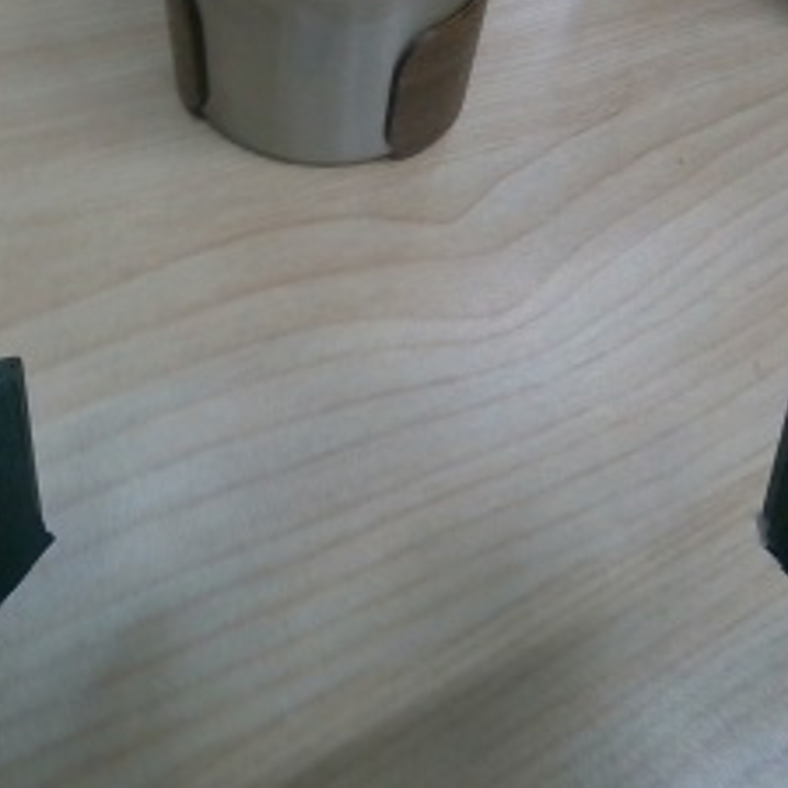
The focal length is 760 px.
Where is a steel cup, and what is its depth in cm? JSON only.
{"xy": [327, 43], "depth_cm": 14.2}
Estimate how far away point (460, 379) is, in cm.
14.5
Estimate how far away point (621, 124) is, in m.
0.18
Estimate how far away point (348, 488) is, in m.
0.13
